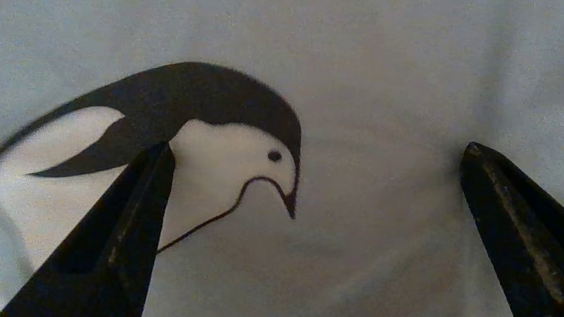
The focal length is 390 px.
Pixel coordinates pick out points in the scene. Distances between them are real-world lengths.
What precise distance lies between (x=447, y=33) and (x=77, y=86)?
128mm

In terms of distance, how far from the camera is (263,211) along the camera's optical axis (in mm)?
140

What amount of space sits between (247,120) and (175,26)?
0.040 meters

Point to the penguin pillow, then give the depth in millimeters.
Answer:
(385, 63), 132 millimeters

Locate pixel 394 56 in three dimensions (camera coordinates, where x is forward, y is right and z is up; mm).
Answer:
(132, 37, 33)

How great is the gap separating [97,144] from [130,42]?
1.47 inches

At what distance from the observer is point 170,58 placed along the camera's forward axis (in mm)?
139

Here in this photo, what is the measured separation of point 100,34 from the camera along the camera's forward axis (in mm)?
141

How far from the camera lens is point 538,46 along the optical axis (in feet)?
0.397

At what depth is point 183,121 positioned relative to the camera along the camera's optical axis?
0.139 meters

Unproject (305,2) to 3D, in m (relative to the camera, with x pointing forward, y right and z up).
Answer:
(0.130, 0.007, 0.050)

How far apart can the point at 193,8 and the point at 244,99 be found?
35 millimetres

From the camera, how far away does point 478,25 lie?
0.124 m

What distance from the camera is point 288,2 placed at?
0.131m

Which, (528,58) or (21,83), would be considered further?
(21,83)

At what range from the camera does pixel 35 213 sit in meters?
0.142
